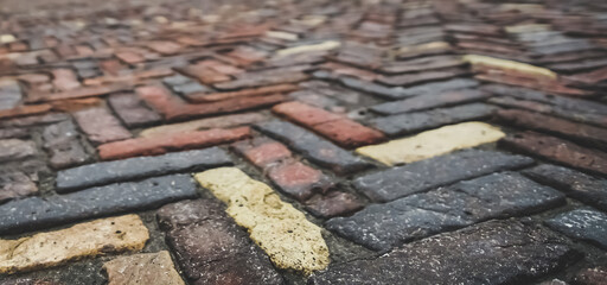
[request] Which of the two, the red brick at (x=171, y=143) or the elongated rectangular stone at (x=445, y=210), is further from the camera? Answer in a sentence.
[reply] I think the red brick.
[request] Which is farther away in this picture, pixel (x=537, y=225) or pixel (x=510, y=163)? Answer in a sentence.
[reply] Pixel (x=510, y=163) sits farther back.
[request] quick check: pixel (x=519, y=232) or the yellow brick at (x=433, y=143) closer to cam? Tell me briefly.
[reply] Pixel (x=519, y=232), by the look of it.
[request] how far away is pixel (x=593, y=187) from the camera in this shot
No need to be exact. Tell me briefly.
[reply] 0.65 m or so.
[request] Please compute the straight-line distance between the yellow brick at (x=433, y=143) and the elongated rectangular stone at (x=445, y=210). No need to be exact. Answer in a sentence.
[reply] My estimate is 0.15 m.
